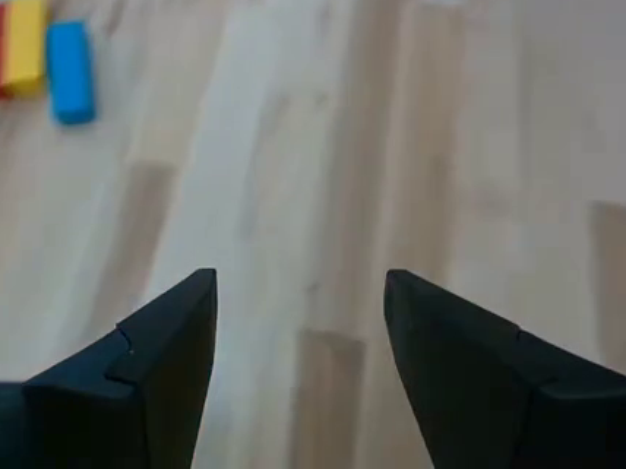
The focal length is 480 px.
best vertical move in the frame to get away from the yellow block @ <28, 13>: down
With respect to the yellow block @ <28, 13>, the fingertips show up on the right side of the frame.
